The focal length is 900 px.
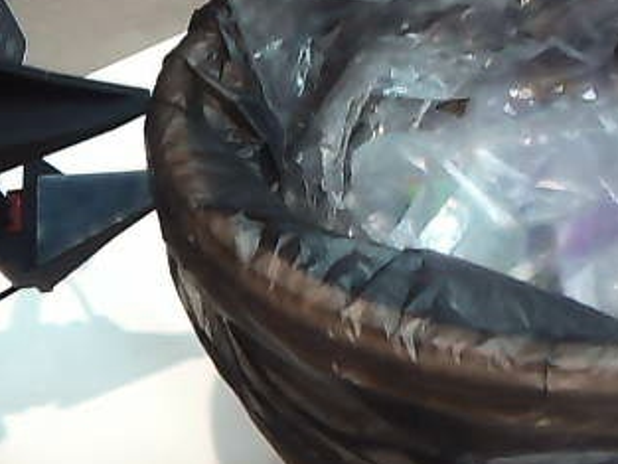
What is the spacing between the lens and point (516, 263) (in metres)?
0.26

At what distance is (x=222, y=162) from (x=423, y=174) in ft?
0.20

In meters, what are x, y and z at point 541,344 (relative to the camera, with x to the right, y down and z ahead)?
(0.050, 0.024, 0.194)

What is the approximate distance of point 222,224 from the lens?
231 mm

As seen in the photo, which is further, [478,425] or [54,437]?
[54,437]

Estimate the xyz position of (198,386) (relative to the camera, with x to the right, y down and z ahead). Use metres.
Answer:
(-0.065, 0.091, 0.524)

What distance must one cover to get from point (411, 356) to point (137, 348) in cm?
37.9

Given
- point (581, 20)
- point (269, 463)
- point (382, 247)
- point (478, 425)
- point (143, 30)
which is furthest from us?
point (143, 30)

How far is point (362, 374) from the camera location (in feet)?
0.67

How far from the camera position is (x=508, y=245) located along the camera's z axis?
0.851 ft

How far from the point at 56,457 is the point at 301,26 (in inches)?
11.81

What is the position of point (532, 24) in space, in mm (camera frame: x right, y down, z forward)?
(66, -61, 278)

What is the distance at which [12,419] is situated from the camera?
0.51 m

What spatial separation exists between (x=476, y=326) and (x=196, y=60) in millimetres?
143

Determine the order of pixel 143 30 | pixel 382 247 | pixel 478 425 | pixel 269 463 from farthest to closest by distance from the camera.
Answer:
pixel 143 30 → pixel 269 463 → pixel 382 247 → pixel 478 425

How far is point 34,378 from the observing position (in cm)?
53.7

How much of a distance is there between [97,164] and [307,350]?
1.699 ft

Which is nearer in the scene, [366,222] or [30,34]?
[366,222]

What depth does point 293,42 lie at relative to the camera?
30.9cm

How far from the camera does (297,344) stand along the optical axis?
212 millimetres

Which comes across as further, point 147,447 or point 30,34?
point 30,34

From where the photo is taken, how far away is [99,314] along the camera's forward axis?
57.6 centimetres

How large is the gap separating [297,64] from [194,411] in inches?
10.26
